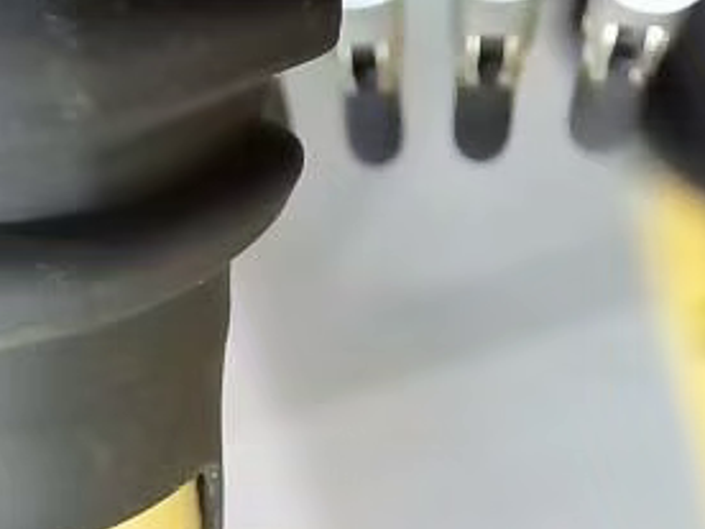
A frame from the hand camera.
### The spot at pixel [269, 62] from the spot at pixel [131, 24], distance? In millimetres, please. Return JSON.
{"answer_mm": 12}

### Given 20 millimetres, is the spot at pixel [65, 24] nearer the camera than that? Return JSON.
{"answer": false}

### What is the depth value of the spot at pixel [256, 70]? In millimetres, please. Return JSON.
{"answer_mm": 60}

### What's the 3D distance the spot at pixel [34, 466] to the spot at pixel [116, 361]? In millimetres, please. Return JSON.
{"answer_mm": 12}

